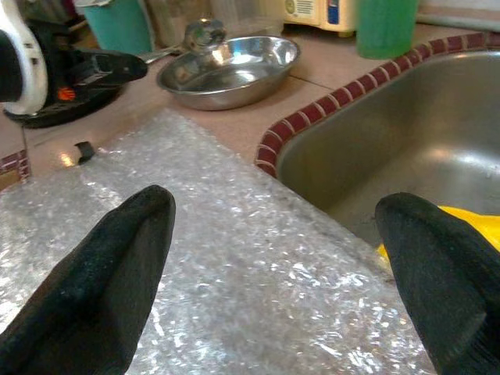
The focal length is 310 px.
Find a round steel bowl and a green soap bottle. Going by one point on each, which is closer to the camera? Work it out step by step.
Round steel bowl: pixel (233, 76), depth ≈ 37.0 cm
Green soap bottle: pixel (386, 21), depth ≈ 32.2 cm
Depths: 32.2 < 37.0
Closer to the camera: green soap bottle
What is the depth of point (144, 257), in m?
0.07
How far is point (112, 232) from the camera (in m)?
0.07
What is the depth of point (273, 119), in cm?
29.2
